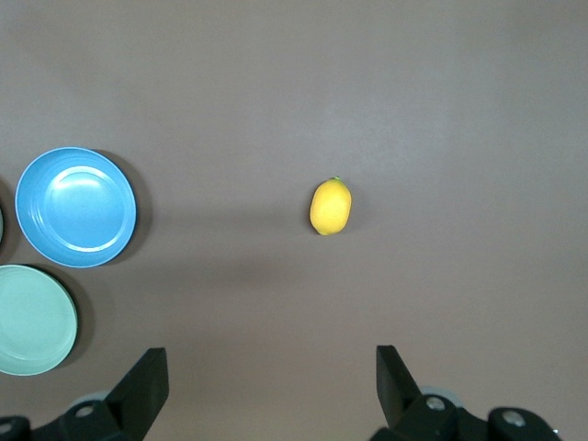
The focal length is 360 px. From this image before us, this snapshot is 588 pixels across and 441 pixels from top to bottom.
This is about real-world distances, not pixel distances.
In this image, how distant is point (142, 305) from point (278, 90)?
0.436 m

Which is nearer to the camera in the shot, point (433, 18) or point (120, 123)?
point (433, 18)

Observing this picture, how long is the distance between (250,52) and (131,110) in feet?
0.711

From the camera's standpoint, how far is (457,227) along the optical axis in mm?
587

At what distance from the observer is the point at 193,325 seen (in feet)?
2.047

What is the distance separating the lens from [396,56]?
0.558 metres

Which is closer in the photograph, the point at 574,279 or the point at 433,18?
the point at 433,18

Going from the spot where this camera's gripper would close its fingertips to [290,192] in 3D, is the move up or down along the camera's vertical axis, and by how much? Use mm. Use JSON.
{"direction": "up", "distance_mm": 109}

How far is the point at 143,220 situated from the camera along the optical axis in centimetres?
60.4

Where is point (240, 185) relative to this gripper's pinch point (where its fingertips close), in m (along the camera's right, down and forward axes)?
(-0.082, -0.121, 0.428)

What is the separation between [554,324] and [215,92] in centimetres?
69.1

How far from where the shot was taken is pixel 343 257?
1.970 feet

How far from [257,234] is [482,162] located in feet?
1.270

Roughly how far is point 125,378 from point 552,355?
721mm

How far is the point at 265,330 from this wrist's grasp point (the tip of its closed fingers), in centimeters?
47.6

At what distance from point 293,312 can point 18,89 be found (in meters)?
0.592

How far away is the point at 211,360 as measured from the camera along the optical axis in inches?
24.82

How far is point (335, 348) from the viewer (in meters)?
0.620

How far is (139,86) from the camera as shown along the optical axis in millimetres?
577

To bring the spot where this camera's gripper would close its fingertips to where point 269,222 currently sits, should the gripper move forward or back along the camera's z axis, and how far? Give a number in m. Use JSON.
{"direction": "forward", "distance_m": 0.434}

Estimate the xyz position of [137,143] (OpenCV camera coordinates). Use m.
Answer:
(-0.264, -0.130, 0.589)

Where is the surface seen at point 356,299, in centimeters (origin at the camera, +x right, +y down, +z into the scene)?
(10.2, 13.2, 60.8)

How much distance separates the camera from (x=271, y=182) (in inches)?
23.20

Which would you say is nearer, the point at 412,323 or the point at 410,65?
the point at 410,65

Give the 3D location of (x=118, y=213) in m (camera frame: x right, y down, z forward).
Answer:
(-0.298, -0.014, 0.594)
